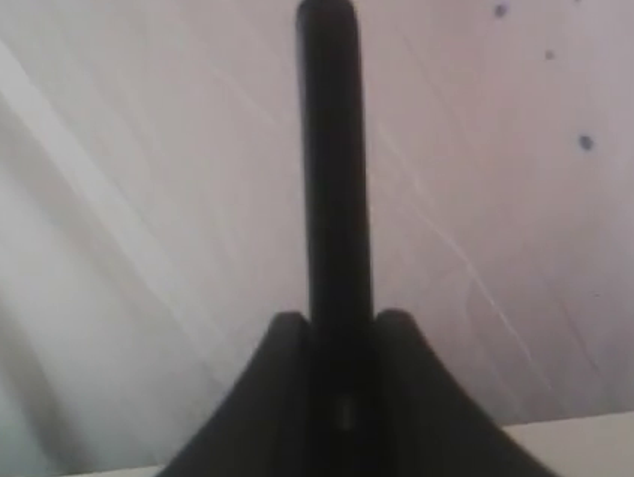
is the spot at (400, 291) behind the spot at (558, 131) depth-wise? yes
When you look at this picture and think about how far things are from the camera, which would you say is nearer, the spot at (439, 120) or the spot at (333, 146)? the spot at (333, 146)
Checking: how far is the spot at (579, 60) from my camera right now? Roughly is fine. 470 millimetres
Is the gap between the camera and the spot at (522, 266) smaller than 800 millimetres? yes
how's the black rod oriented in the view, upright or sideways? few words Upright in the view
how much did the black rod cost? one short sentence Can't tell its price from the photo.
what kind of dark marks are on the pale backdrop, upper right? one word Spots
